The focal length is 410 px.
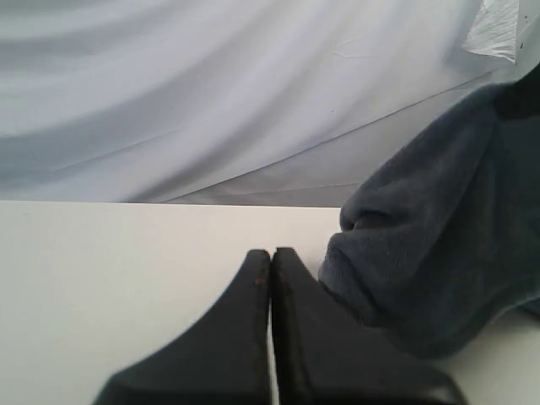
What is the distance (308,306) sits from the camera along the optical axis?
0.274 feet

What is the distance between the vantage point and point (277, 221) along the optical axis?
0.425 meters

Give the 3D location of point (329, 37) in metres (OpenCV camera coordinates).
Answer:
(0.095, -0.228, 0.650)

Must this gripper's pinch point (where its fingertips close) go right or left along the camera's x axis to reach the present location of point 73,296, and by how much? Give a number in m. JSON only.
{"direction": "left", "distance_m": 0.157}

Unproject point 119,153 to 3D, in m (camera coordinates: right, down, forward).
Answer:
(-0.250, -0.051, 0.698)

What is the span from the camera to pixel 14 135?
0.653 m

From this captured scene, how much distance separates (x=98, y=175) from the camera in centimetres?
71.1

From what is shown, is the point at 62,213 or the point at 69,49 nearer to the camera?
the point at 62,213

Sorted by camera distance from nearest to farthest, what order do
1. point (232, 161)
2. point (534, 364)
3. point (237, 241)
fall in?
point (534, 364), point (237, 241), point (232, 161)

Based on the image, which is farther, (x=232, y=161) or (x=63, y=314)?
(x=232, y=161)

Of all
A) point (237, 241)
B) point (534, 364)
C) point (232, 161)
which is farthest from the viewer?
point (232, 161)

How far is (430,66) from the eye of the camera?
687mm

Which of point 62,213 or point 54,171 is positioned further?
point 54,171

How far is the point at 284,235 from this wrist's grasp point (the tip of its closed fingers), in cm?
28.5

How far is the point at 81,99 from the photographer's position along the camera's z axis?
0.643 meters

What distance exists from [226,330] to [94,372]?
9.49 inches

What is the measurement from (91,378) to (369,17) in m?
0.598

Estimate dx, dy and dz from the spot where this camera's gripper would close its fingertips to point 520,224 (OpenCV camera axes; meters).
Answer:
(0.117, -0.012, 0.079)

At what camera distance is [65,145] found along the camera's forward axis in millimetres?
675

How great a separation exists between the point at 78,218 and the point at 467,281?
1.227 ft

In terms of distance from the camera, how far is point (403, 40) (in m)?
0.664

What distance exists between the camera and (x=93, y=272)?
1.180ft

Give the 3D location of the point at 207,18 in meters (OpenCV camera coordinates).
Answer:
(-0.089, -0.244, 0.614)

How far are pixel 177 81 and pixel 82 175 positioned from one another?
0.232m

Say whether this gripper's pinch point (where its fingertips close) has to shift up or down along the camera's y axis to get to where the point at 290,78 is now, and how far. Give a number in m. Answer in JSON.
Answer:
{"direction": "up", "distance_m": 0.201}

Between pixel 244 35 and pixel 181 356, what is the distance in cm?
62.0

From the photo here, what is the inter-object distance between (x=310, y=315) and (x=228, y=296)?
18 millimetres
